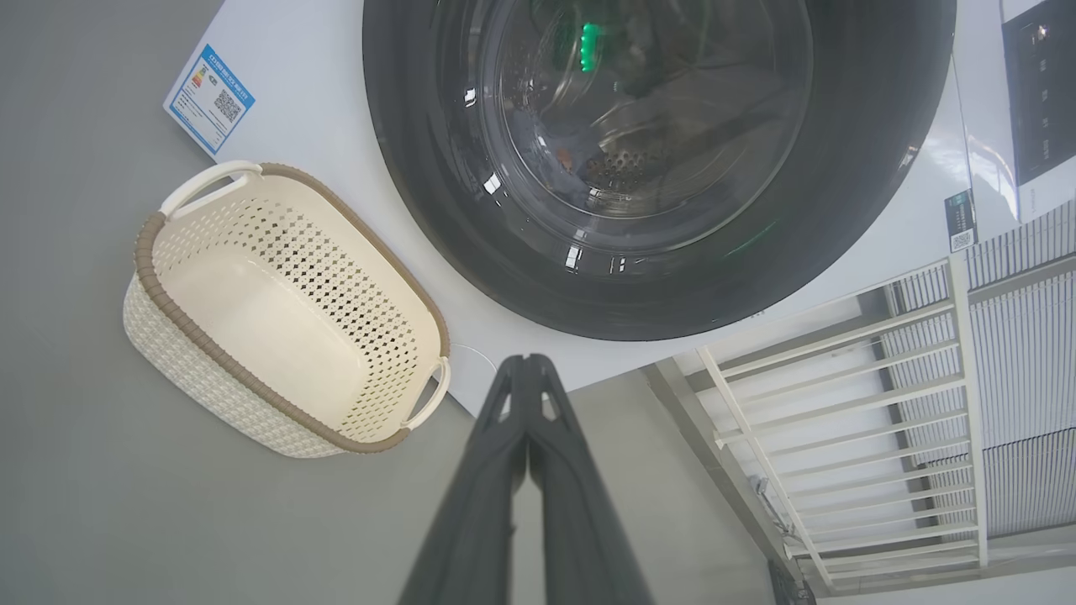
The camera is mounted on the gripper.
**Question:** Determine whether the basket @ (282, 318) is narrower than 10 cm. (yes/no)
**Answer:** No

